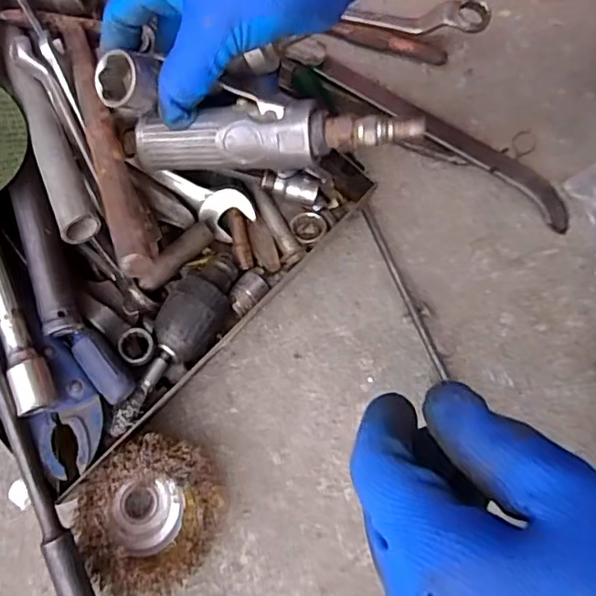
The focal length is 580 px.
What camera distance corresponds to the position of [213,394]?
0.380 m

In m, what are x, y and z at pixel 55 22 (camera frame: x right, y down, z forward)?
(-0.168, -0.192, 0.350)

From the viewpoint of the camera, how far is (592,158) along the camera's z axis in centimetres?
46.8

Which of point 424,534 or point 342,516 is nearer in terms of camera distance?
point 424,534

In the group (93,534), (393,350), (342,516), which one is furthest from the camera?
(393,350)

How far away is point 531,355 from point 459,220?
0.321ft

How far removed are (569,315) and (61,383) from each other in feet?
1.082

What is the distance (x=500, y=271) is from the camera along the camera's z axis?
43.8cm

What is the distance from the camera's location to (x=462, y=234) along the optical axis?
441mm

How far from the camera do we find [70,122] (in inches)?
11.96

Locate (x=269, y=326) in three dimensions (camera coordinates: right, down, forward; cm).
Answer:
(-2.4, 1.6, 39.9)

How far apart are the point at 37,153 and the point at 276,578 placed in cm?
27.2

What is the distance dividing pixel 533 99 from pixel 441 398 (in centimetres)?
33.3

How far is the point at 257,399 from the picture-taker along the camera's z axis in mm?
385

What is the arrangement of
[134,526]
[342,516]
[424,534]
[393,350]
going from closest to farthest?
[424,534] → [134,526] → [342,516] → [393,350]

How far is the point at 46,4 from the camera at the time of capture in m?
0.353

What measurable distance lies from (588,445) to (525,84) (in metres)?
0.262

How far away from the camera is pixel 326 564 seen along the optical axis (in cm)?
36.7

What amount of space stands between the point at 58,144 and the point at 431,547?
0.248 m

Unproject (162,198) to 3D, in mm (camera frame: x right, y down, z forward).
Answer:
(-93, -68, 371)

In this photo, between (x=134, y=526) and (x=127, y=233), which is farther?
(x=134, y=526)

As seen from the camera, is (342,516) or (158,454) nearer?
(158,454)

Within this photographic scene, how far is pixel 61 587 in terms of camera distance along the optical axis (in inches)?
10.86
